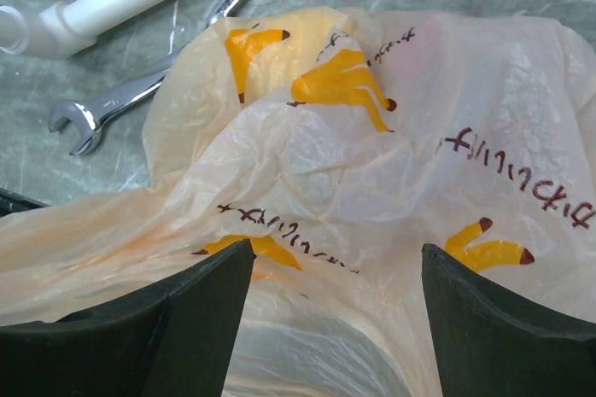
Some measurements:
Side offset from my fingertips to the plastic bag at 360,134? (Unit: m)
Looks like 0.011m right.

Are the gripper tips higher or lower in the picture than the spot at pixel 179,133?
The gripper tips are lower in the picture.

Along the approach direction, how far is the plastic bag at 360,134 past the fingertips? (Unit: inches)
About 1.7in.

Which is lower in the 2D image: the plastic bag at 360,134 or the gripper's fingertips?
The gripper's fingertips are lower in the 2D image.

